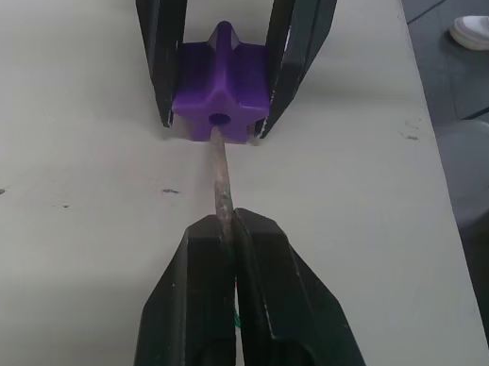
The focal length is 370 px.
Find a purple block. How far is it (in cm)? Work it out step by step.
Position in the image: (222, 91)
Opposite edges: (220, 124), (223, 21)
Size in pixels = √((223 - 220)² + (124 - 21)²) = 103 px
Physical size ≈ 3.3 cm
Distance = focal length · physical size / size in pixels = 370 · 3.3 / 103 = 11.9 cm
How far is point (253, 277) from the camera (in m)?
0.07
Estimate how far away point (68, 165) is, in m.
0.13
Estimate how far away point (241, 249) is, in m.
0.08
